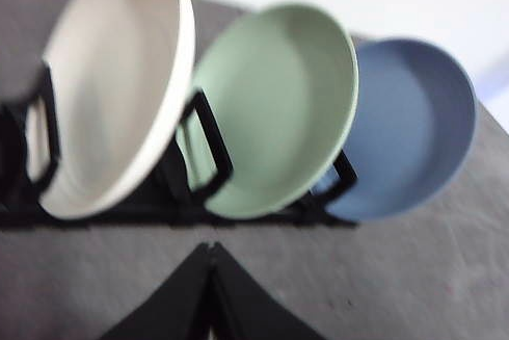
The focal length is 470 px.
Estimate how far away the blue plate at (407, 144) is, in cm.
47.5
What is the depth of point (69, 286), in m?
0.35
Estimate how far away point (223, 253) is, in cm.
12.0
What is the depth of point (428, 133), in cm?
47.8
